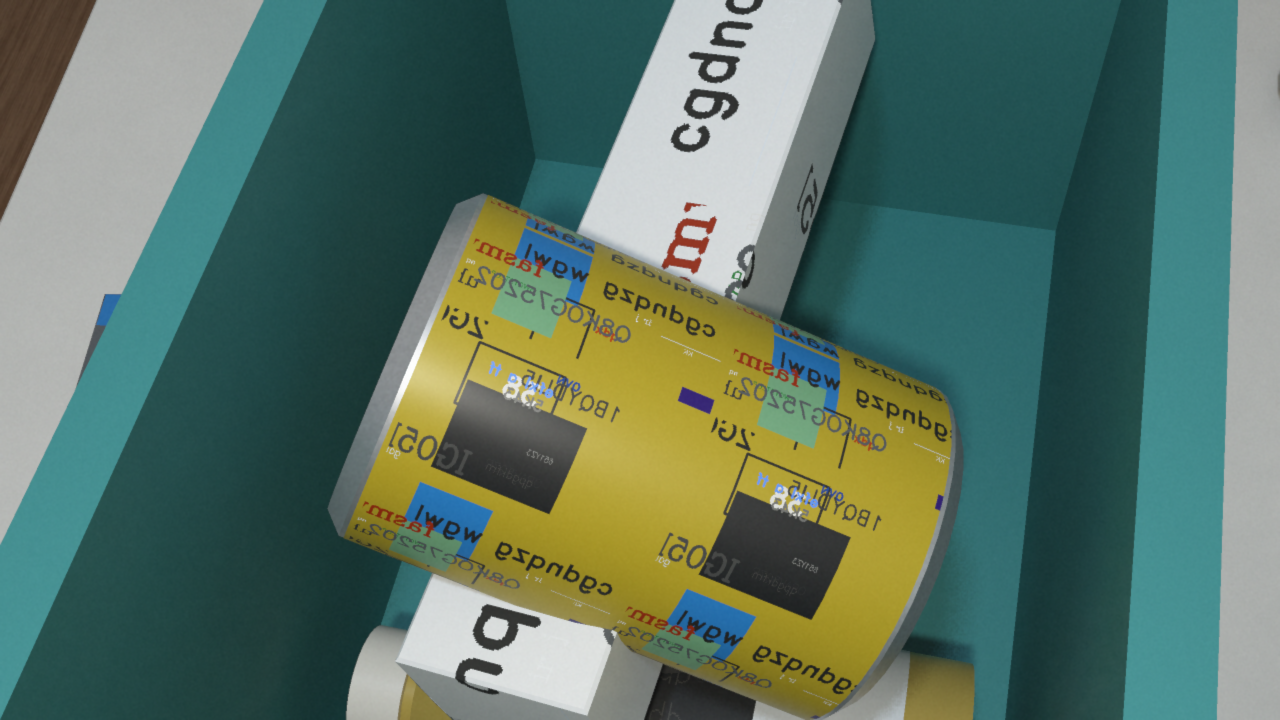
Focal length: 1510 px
Question: Estimate the distance from the camera to the can @ (654, 464). Use inches. Number only.
Answer: 10.8

Question: How far from the camera would you say the point at (1059, 437) is? Use inches. Number only.
Answer: 14.9

Question: I want to know how far the point at (773, 166) is from the camera. Use inches. Number only.
Answer: 13.5

Question: Length of the straight line joining the point at (902, 317) and the can @ (654, 464)? Use inches. Number only.
Answer: 8.4

